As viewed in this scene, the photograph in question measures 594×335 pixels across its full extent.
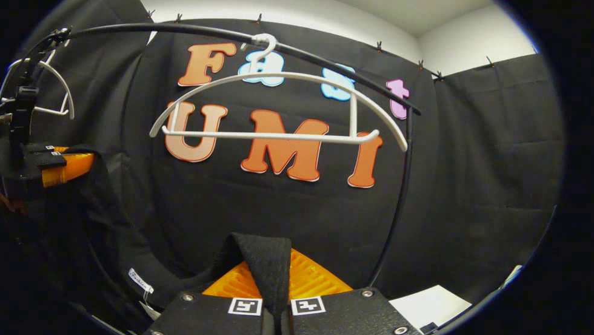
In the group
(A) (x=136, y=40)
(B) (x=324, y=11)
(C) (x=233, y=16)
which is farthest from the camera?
(B) (x=324, y=11)

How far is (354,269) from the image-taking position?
3.166 feet

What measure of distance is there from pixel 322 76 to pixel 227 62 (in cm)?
52.7

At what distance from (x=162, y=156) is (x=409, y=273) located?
72.25 inches

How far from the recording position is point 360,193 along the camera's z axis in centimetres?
97.3

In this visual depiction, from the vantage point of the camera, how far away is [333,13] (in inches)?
51.64

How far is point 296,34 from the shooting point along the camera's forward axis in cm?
90.2

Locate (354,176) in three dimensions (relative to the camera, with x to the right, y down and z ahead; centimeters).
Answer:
(29.7, 5.8, 96.9)

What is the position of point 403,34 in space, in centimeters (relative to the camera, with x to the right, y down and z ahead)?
(130.7, -164.9, 145.5)

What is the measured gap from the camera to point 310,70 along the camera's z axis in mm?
925

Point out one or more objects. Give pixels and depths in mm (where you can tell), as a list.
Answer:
- black knit garment (261, 259)
- white garment tag (139, 280)
- black rail (308, 57): 305 mm
- bare white hanger (276, 107)

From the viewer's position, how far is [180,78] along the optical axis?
80.6cm

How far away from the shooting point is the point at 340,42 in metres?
0.948

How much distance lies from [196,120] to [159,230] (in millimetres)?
727

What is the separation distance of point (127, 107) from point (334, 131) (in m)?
1.177

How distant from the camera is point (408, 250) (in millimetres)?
1065

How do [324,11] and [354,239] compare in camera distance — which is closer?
[354,239]

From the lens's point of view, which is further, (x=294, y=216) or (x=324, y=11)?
(x=324, y=11)
